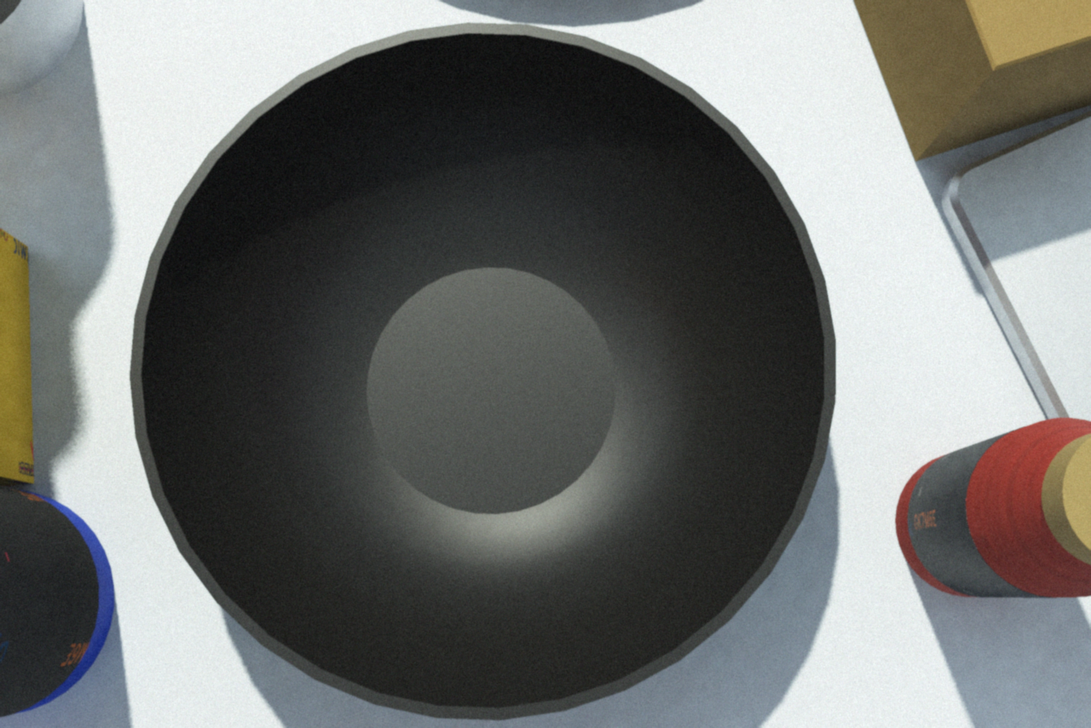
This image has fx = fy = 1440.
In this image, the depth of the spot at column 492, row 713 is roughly 35.4 centimeters.
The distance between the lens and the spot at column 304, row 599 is 38.4 centimeters.
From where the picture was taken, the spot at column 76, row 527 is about 40.8 centimeters away.
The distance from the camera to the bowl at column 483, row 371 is 42.5 centimeters.
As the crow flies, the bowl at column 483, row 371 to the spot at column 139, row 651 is 12.8 centimeters.
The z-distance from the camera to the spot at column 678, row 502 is 40.6 centimeters.
